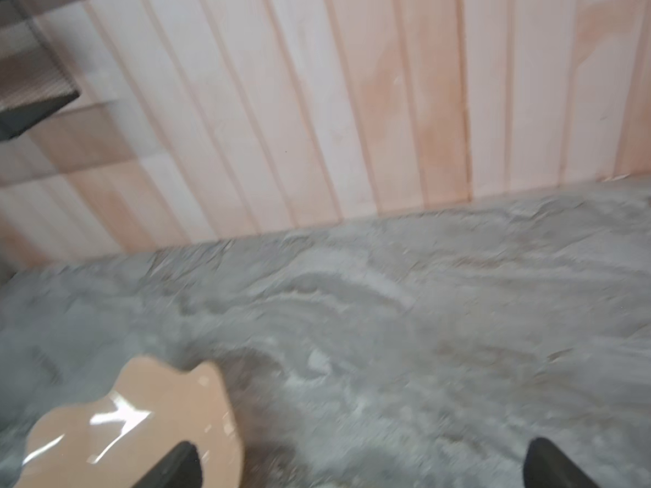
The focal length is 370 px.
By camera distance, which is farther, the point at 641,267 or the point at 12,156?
the point at 12,156

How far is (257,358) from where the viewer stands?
432 millimetres

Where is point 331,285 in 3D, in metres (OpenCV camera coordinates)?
(0.008, 0.050, 0.471)

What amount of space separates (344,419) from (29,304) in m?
0.625

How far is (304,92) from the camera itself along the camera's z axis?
1.573ft

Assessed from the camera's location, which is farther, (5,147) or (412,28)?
(5,147)

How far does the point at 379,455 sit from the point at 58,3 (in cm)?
59.2

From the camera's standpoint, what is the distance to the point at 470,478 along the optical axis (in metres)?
0.278

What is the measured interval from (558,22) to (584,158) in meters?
0.167

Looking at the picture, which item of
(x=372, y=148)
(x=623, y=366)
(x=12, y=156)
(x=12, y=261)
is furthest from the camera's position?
(x=12, y=261)

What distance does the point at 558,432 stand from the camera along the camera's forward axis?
276 millimetres

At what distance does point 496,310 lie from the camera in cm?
36.8

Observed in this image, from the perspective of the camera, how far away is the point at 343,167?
53.4cm

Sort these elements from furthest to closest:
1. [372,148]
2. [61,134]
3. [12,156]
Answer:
[12,156]
[61,134]
[372,148]

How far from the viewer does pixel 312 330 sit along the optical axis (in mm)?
433

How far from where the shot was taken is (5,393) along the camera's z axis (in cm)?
53.7

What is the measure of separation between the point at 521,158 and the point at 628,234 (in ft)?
0.508

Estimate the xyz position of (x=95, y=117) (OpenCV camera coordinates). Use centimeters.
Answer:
(-32.4, -16.9, 56.2)

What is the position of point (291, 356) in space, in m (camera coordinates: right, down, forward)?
(-0.037, 0.119, 0.417)

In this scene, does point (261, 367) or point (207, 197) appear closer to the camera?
point (261, 367)

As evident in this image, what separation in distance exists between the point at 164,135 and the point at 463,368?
49.5cm

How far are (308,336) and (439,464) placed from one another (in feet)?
0.620

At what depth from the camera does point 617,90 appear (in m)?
0.401
